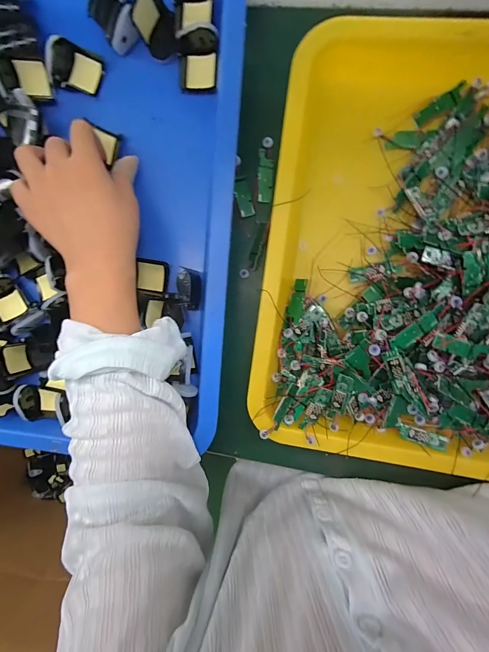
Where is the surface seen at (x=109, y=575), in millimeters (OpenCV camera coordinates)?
(-84, 155, 197)

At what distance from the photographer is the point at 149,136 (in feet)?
0.97

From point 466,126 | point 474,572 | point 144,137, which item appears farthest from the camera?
point 144,137

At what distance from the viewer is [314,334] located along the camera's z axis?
288 millimetres

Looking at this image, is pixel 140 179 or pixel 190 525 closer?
pixel 190 525

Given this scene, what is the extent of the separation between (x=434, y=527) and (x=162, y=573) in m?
0.19

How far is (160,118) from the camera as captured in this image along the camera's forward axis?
294mm

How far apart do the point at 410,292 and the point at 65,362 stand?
10.28 inches

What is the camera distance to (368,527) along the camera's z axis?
0.24m

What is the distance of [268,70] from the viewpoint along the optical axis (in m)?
0.29

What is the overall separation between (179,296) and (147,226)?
0.07 meters

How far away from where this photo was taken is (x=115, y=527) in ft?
0.70

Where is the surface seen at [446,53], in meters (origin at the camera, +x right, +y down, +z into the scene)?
(0.150, -0.202, 0.249)

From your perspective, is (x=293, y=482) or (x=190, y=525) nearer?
(x=190, y=525)

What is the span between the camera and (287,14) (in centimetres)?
28.4

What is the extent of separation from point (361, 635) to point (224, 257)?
25.8 centimetres

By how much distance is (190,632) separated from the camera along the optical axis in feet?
0.62

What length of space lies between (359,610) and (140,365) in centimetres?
20.5

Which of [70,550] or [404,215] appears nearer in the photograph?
[70,550]

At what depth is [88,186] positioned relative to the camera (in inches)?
9.41

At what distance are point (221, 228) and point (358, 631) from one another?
10.96 inches

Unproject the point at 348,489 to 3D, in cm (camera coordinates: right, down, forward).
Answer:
(9.1, 14.5, 28.5)

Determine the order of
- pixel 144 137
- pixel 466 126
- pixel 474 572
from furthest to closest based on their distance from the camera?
pixel 144 137, pixel 466 126, pixel 474 572
